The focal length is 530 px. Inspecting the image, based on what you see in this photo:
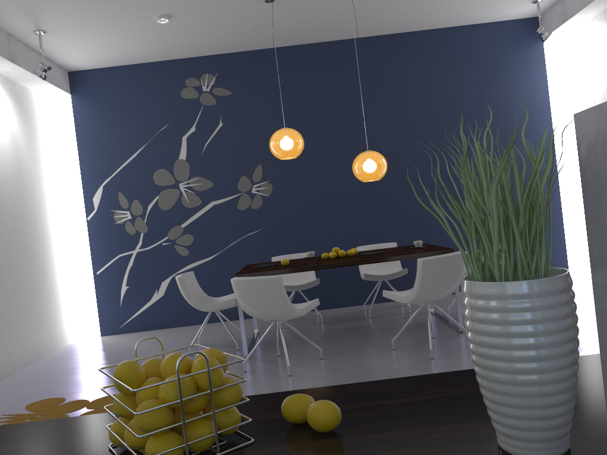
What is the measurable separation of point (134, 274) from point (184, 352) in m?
1.94

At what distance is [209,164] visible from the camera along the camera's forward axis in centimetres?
690

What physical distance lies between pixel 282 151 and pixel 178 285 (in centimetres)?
169

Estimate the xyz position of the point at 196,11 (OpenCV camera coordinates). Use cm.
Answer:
(-111, -225, 547)

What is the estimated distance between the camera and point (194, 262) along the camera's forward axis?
6919 millimetres

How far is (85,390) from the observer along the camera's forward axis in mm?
4428

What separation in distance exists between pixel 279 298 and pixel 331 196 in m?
2.98

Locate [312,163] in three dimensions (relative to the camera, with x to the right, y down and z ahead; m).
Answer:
(0.11, -0.84, 6.91)

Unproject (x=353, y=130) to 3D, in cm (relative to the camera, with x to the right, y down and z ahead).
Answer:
(66, -127, 691)

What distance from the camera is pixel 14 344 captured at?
544 centimetres

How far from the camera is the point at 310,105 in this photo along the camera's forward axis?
272 inches

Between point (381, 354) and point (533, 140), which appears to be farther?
point (533, 140)

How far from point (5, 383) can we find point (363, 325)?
11.7 ft

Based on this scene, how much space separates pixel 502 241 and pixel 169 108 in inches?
263

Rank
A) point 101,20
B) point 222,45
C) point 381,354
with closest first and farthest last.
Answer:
point 381,354, point 101,20, point 222,45

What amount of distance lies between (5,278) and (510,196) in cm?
583

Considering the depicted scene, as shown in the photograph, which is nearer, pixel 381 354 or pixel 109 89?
pixel 381 354

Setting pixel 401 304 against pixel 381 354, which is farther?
pixel 401 304

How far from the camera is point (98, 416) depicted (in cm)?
109

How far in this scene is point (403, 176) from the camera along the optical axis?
6.92 m

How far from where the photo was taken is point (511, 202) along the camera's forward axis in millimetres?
693

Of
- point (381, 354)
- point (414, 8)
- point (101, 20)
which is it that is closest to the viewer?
point (381, 354)

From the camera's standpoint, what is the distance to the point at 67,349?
6.29 metres
